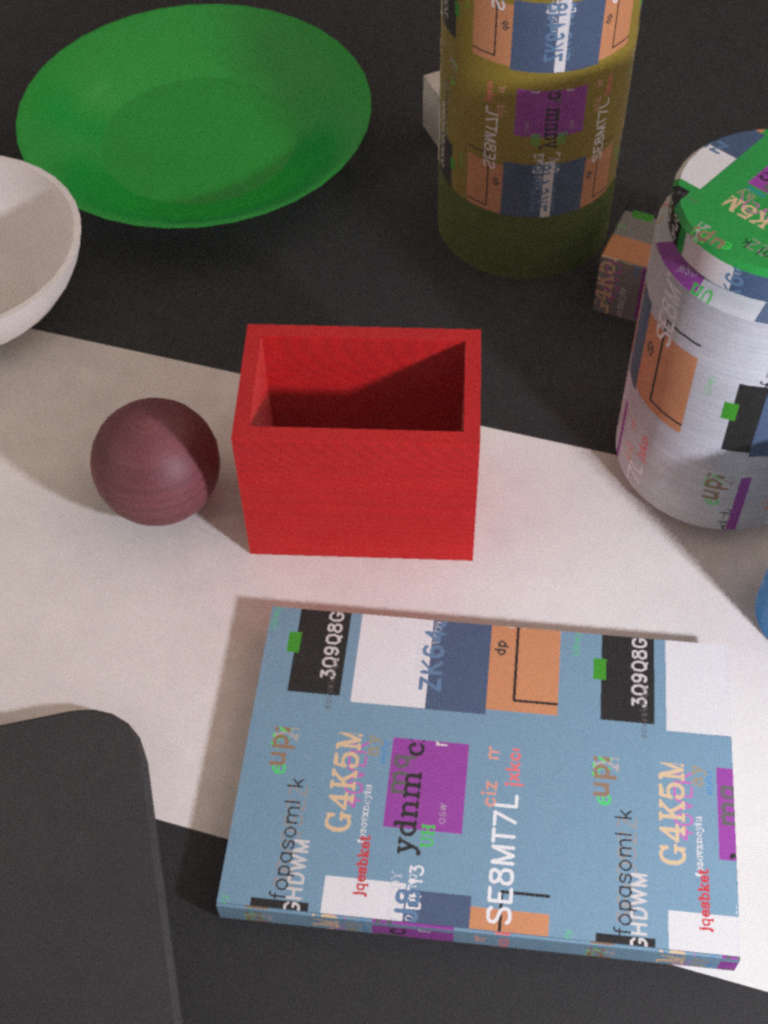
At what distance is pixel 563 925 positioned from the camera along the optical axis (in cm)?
47.6

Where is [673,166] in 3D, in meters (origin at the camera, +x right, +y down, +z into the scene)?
(0.154, -0.184, 0.731)

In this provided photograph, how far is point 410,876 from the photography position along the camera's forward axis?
48.8 cm

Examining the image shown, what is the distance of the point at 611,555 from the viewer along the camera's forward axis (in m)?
0.58

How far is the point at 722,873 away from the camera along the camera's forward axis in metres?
0.49

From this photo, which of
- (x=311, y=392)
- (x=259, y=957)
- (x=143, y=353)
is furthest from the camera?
(x=143, y=353)

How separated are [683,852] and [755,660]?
0.316ft

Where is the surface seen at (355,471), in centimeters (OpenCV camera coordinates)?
(-1.1, -1.6, 53.7)

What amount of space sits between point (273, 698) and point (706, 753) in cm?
16.5

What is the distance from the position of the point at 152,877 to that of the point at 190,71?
477 millimetres

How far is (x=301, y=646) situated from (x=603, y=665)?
0.391 feet

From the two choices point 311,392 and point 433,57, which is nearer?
point 311,392

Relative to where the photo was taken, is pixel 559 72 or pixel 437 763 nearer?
pixel 437 763

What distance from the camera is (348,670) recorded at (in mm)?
538

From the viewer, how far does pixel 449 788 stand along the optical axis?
0.51 m

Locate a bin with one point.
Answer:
[359,468]

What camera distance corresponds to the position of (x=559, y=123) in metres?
0.61

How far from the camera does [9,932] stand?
0.48 meters

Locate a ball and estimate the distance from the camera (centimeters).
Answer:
(155, 461), 55.5 centimeters
